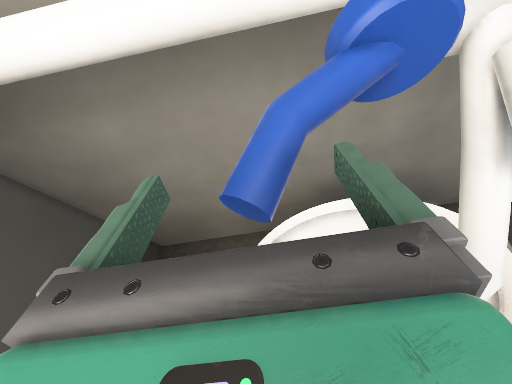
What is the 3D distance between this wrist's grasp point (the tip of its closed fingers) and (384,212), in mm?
86

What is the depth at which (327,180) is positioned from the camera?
1.116 meters

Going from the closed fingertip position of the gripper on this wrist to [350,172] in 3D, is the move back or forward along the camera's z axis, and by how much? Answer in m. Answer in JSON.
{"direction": "back", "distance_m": 0.033}

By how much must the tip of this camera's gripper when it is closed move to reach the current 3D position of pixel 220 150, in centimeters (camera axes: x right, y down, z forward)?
(-11.9, -13.4, 67.4)

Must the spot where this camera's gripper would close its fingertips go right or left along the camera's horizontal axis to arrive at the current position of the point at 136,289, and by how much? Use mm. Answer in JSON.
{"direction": "left", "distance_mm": 26}

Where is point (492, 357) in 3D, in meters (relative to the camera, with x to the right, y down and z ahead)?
(0.037, 0.026, 0.037)

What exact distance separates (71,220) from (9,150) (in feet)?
1.424

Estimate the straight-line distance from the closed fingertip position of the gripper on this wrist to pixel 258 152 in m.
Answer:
0.017

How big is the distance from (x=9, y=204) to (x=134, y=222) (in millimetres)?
1074

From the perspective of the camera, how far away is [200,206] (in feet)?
4.027

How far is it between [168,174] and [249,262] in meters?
0.934

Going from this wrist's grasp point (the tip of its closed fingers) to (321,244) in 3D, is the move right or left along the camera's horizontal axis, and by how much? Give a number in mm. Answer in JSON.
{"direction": "right", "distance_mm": 23}

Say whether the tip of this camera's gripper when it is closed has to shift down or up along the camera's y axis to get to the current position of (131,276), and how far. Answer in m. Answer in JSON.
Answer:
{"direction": "down", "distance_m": 0.036}

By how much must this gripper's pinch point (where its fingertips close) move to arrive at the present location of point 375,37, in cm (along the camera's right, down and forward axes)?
(9.9, -10.8, 3.0)

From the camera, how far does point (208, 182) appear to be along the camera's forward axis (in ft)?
3.331

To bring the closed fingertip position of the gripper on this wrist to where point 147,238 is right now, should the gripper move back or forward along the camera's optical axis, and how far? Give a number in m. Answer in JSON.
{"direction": "back", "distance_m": 0.025}

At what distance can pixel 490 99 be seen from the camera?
293mm

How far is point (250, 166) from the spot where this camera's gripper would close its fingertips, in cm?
0.5

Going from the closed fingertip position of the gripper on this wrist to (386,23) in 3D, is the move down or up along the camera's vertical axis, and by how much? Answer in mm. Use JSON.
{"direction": "up", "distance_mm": 113}

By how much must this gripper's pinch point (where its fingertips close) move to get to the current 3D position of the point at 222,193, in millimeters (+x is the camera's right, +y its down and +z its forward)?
(-16, 13, 3)
